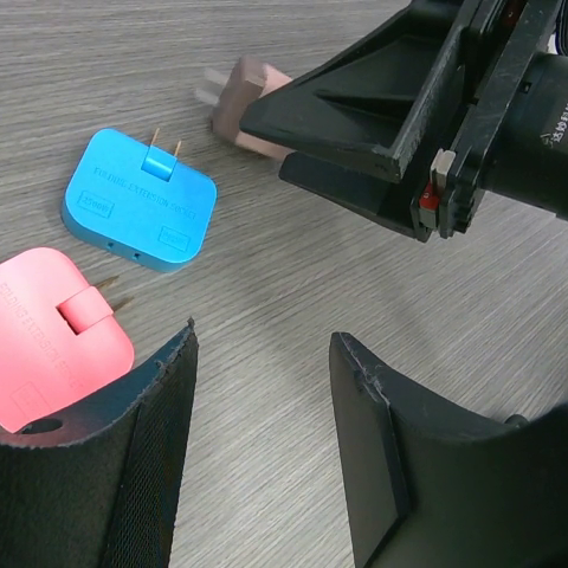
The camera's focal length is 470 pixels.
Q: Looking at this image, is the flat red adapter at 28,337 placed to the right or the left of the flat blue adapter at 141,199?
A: left
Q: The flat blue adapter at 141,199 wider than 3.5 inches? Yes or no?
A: No
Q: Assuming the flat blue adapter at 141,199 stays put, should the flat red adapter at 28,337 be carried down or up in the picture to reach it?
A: up
